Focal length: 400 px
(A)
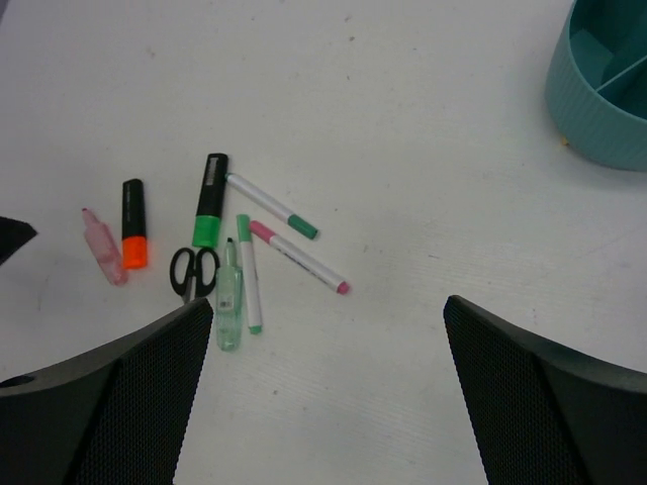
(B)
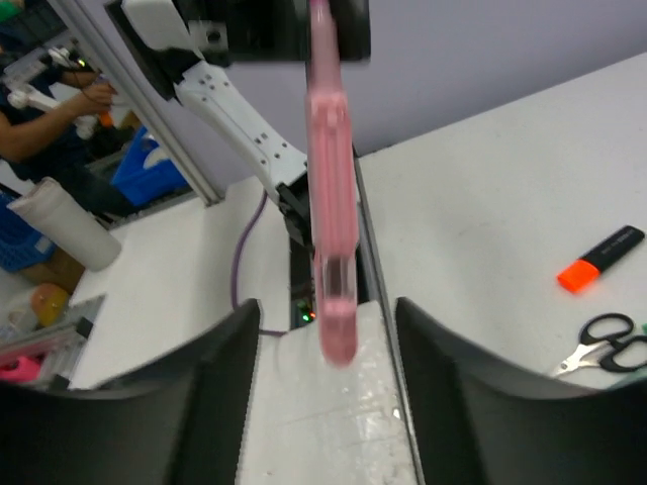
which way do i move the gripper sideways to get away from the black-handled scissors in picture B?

left

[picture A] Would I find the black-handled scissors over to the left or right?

left

